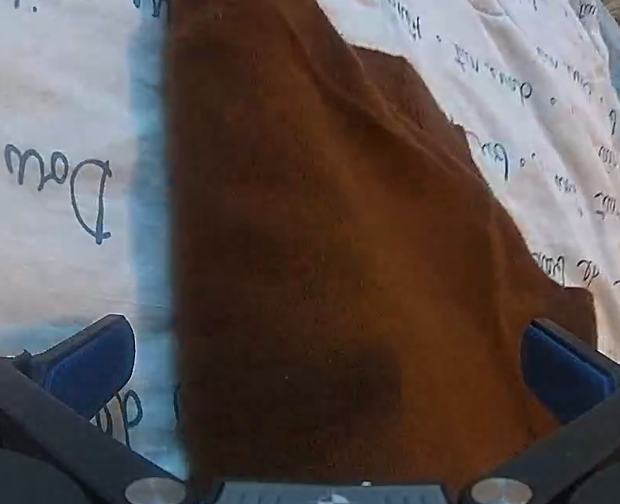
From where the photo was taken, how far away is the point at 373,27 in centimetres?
28.6

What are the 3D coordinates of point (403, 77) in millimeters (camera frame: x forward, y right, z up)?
(283, 47, 87)

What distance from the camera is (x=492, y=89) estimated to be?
14.76 inches

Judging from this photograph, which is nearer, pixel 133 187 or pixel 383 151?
pixel 133 187

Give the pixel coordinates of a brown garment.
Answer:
[340,208]

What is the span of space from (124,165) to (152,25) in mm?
54

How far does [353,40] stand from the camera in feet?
0.89

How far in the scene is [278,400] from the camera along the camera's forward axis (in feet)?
0.52

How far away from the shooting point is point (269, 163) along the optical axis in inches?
6.88

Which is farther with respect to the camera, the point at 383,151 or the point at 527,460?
the point at 383,151

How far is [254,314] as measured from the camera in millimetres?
164

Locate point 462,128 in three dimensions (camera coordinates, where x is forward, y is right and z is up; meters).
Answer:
(0.310, 0.084, 0.067)

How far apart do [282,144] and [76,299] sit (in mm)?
76

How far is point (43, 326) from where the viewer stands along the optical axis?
5.72 inches

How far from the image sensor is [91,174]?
164 mm

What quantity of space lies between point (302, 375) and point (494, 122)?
260 mm

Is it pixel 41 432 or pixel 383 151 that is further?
pixel 383 151

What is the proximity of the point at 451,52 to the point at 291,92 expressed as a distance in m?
0.20
